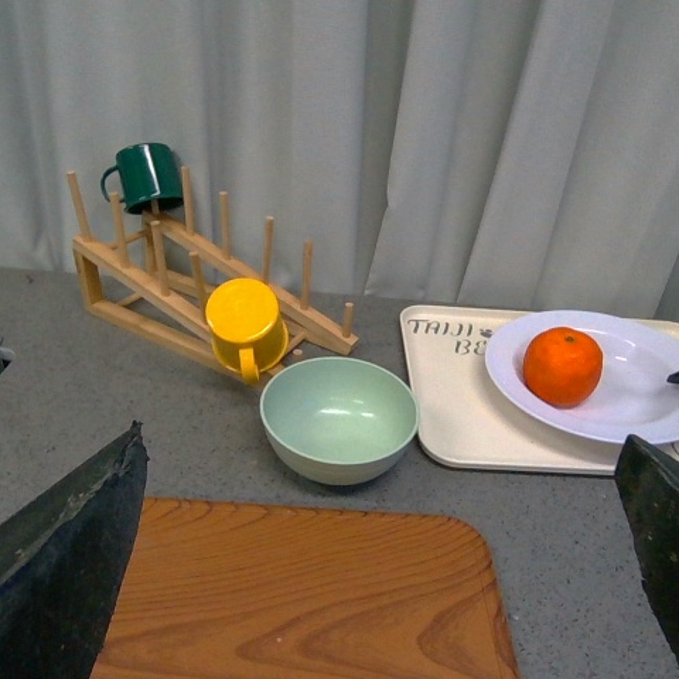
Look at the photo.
I need to line up with the wooden board at column 299, row 596. How far sideways? In cm, please.
left: 2.7

Find the distance between the wooden board at column 299, row 596 and the camera. In cm, please.
38.3

How much do I need to move up or down, in my own frame, to center the gripper on the wooden board at column 299, row 596? In cm, please.
down: 27.1

